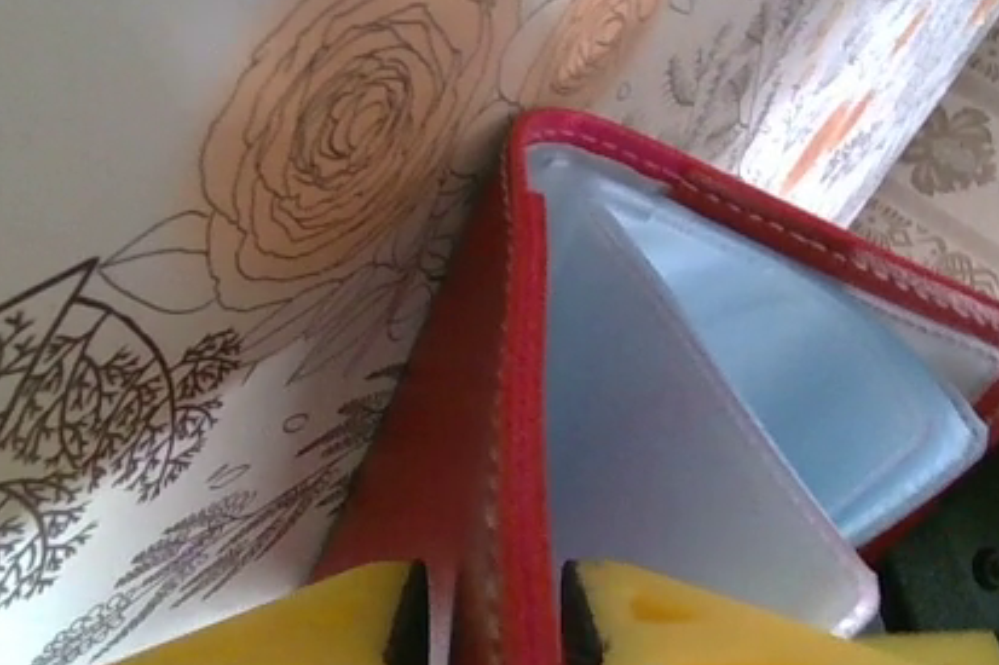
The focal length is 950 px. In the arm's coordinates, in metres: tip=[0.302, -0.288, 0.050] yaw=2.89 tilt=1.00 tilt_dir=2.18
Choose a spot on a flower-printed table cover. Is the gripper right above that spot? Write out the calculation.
Flower-printed table cover: at (139, 8)
Spot straight below the gripper: (257, 396)
Error right in the picture ≈ 0.004 m
Error up in the picture ≈ 0.056 m
Picture right, in the arm's axes = (cos(yaw), sin(yaw)) = (cos(2.89), sin(2.89)) = (-0.969, 0.249)
Picture up, in the arm's axes = (-sin(yaw), cos(yaw)) = (-0.249, -0.969)
Move = error right × picture right + error up × picture up = 0.004 × (-0.969, 0.249) + 0.056 × (-0.249, -0.969) = (-0.018, -0.053) m
Target = tip + move = (0.302, -0.288) + (-0.018, -0.053) = (0.284, -0.341) m
Length of the move = √((-0.018)² + (-0.053)²) = 0.056 m
Lined up (within 0.02 m)? 0.056 ≥ 0.02, so no
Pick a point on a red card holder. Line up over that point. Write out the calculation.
Red card holder: at (494, 521)
Spot straight below the gripper: (257, 396)
Error right in the picture ≈ 0.001 m
Error up in the picture ≈ 0.025 m (as if seen from straight overhead; perspective puts the point's pixel below the landing spot)
Picture right, in the arm's axes = (cos(yaw), sin(yaw)) = (cos(2.89), sin(2.89)) = (-0.969, 0.249)
Picture up, in the arm's axes = (-sin(yaw), cos(yaw)) = (-0.249, -0.969)
Move = error right × picture right + error up × picture up = 0.001 × (-0.969, 0.249) + 0.025 × (-0.249, -0.969) = (-0.007, -0.024) m
Target = tip + move = (0.302, -0.288) + (-0.007, -0.024) = (0.295, -0.312) m
Length of the move = √((-0.007)² + (-0.024)²) = 0.025 m
Lined up already (within 0.02 m)? 0.025 ≥ 0.02, so no
